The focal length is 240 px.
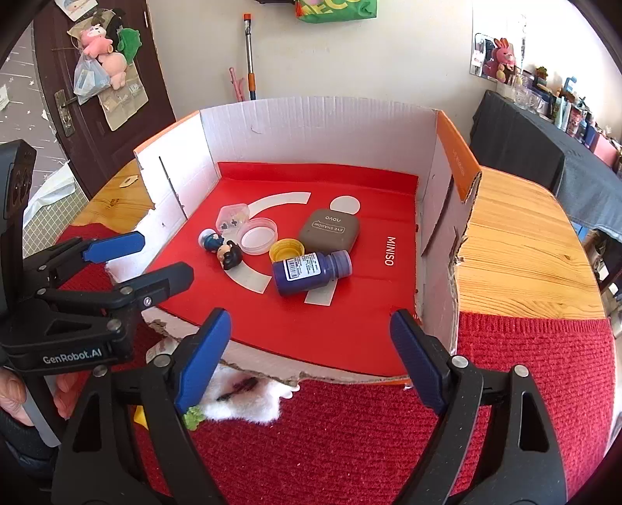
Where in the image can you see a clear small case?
(232, 218)

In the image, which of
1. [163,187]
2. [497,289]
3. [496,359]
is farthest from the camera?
[163,187]

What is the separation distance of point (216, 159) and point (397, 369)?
0.31 meters

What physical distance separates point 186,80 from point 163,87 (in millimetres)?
203

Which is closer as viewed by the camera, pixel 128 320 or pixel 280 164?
pixel 128 320

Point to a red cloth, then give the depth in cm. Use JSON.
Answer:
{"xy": [389, 447], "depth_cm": 10.8}

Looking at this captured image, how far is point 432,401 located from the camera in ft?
0.20

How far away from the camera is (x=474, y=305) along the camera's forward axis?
0.17 metres

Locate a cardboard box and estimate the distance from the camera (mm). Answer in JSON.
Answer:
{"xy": [319, 117], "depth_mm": 226}

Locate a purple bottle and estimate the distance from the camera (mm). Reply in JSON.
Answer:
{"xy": [311, 272], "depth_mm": 174}

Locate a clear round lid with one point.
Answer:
(257, 234)

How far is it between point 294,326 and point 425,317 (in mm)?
98

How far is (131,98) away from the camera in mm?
890

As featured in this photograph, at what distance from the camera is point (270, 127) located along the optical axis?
0.25 meters

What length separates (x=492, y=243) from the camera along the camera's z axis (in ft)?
0.69

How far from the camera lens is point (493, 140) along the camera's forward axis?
2.376 feet

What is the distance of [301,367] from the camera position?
144 millimetres

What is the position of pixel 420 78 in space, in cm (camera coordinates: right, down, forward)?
(50.6, -77.0, 79.9)

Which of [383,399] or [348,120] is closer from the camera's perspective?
[383,399]

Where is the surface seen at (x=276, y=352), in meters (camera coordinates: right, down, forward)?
(-0.022, 0.073, 0.156)

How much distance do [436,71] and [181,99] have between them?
1480mm

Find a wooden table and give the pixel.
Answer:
(517, 245)

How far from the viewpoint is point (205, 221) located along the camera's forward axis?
0.26 m
